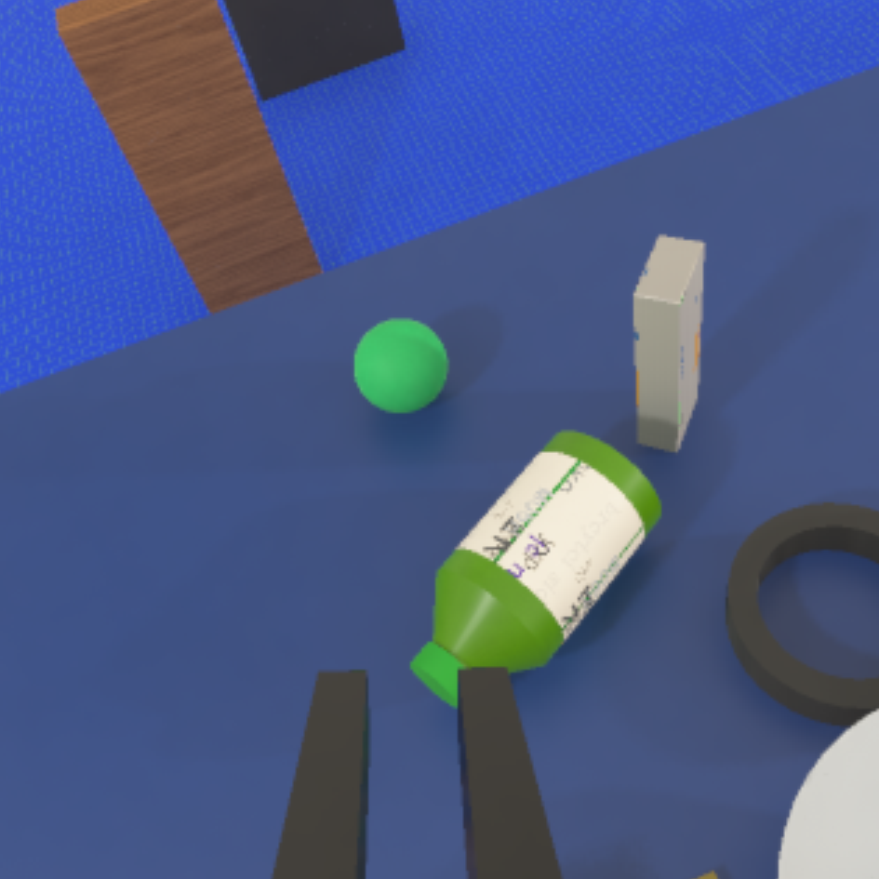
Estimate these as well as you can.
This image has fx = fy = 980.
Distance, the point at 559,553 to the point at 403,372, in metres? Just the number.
0.154

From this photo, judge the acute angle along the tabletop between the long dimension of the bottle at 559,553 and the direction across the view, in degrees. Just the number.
50

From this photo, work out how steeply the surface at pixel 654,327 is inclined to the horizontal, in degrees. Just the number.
90

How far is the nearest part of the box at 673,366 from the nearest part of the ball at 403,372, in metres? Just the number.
0.114

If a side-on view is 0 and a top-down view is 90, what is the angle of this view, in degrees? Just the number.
53

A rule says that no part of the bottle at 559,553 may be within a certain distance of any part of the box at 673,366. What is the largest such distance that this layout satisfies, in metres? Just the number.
0.045

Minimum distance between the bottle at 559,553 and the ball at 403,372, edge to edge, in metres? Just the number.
0.084

